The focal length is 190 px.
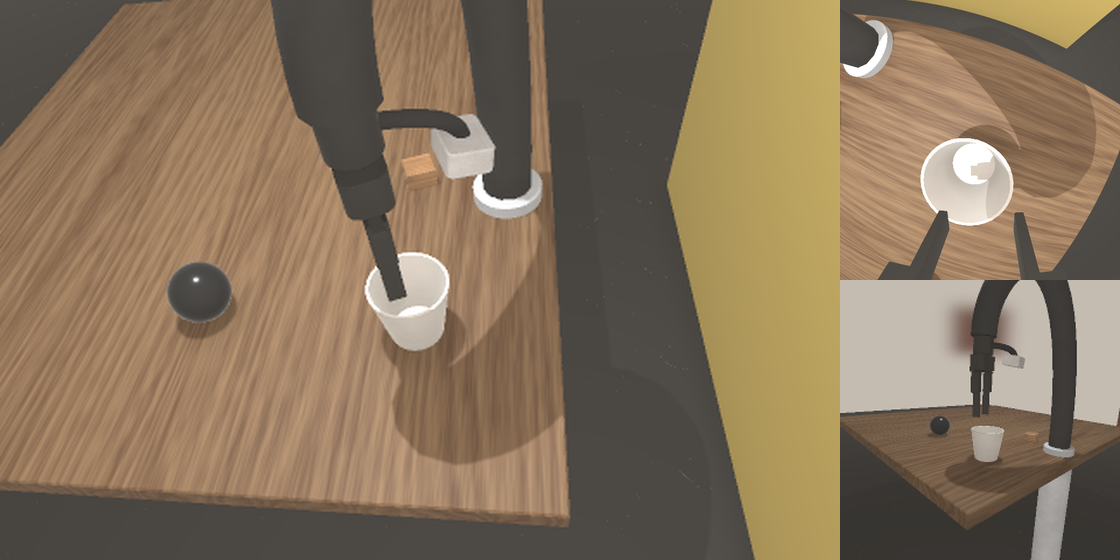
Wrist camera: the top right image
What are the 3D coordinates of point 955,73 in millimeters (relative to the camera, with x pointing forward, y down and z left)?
(231, -85, 32)

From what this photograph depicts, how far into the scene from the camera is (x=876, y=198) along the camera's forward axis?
26.5 centimetres

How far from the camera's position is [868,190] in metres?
0.27

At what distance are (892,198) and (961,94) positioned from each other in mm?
188

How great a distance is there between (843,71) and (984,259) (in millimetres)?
390

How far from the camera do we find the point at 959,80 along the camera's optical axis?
0.760 feet

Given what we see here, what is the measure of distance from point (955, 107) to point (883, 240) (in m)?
0.27

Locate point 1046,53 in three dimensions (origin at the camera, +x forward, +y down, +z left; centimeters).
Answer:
(77.5, -41.0, -30.7)

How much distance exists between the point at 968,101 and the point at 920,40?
11.4 centimetres

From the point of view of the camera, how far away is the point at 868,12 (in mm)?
801

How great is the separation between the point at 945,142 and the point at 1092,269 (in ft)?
4.71

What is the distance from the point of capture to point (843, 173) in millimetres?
265

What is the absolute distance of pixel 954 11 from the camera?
30.59 inches

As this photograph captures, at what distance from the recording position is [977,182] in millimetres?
244

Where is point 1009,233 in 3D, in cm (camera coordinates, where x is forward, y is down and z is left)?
(25.6, 14.2, -4.3)

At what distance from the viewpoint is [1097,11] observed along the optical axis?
40.4 centimetres

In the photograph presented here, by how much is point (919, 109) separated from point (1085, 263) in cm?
134.2

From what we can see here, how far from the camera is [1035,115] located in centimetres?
23.1
